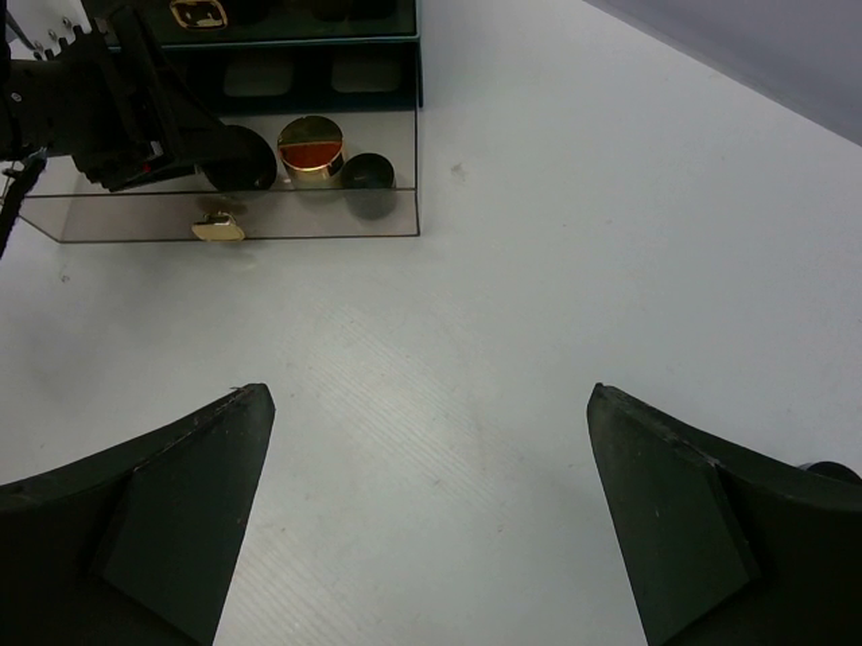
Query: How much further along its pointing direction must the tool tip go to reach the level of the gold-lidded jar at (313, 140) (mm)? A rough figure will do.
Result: 317 millimetres
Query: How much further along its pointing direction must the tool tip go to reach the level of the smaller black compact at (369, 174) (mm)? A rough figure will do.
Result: 297 millimetres
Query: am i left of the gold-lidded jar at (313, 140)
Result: No
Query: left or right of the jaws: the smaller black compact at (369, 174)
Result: Left
